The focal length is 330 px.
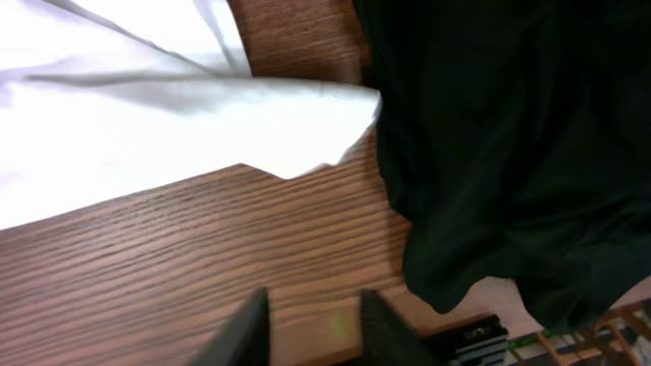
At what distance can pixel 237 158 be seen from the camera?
0.510ft

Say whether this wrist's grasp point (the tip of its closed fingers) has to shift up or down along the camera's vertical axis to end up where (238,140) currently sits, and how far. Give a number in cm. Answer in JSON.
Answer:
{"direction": "up", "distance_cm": 5.2}

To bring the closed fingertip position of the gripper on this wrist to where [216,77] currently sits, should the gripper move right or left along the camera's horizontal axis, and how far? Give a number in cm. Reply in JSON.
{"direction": "left", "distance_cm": 4.6}

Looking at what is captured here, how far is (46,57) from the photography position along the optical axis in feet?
0.410

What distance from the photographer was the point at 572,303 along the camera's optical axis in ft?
0.761

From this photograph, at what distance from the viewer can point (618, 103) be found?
0.506ft

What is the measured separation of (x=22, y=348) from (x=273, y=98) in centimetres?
25.7

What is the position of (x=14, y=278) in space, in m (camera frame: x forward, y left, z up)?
(0.194, 0.182, -0.057)

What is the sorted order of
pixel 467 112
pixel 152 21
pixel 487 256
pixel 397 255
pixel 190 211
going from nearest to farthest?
pixel 152 21 → pixel 467 112 → pixel 190 211 → pixel 487 256 → pixel 397 255

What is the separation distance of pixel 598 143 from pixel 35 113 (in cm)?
26.2

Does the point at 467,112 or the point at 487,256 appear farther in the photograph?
the point at 487,256

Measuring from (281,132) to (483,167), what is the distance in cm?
10.7

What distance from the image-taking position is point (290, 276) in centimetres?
23.0

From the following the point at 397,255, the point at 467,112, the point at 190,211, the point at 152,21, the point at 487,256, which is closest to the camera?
the point at 152,21

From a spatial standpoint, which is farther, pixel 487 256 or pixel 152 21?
pixel 487 256

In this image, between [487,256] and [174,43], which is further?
[487,256]

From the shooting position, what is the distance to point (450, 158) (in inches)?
6.09

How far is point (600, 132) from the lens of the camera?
16.5 cm

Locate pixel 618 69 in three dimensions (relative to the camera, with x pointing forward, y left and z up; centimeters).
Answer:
(14.5, -13.1, 5.0)

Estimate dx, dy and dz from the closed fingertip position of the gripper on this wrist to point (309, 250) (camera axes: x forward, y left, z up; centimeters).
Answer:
(12.5, 0.8, -1.1)

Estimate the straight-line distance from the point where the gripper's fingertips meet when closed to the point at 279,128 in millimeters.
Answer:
70

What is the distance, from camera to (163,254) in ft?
0.663

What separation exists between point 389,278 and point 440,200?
0.328 feet

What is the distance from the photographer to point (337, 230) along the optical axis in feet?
0.700

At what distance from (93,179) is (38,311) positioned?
129 millimetres

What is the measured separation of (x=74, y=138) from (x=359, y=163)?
13.8cm

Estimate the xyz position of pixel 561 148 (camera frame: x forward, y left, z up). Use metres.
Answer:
(0.168, -0.123, 0.017)
